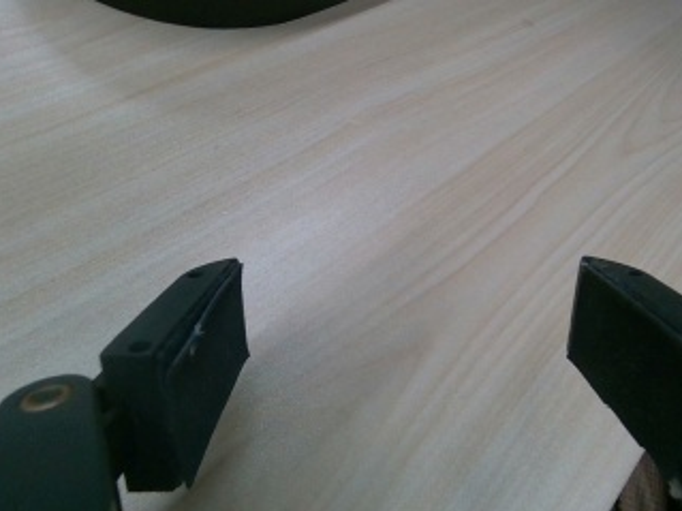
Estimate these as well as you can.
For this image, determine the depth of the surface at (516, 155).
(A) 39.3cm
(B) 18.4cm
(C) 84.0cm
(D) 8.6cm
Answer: B
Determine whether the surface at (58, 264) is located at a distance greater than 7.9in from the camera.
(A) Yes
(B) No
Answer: B
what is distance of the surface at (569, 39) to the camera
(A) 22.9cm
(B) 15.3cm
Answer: A
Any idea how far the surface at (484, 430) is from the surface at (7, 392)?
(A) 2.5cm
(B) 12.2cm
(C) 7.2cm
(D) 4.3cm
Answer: B
